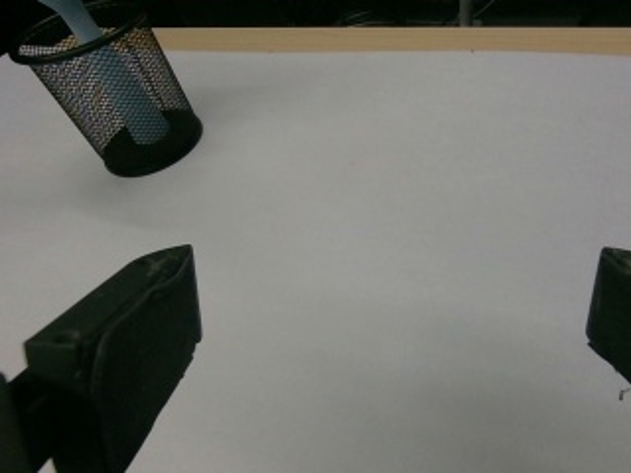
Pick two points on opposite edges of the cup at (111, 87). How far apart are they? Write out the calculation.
Real size ≈ 7.7 cm
Endpoints: (73, 121), (158, 47)
Size in pixels = √((158 - 73)² + (121 - 47)²) = 113 px
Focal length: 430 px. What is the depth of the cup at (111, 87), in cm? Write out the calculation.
Distance from the camera = focal length × real size / size in pixels = 430 × 7.7 / 113 = 29.3 cm
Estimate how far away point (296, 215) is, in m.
0.271
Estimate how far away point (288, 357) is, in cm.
20.8
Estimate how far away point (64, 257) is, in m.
0.283
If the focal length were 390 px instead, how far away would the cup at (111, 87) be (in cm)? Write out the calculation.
Distance from the camera = focal length × real size / size in pixels = 390 × 7.7 / 113 = 26.6 cm
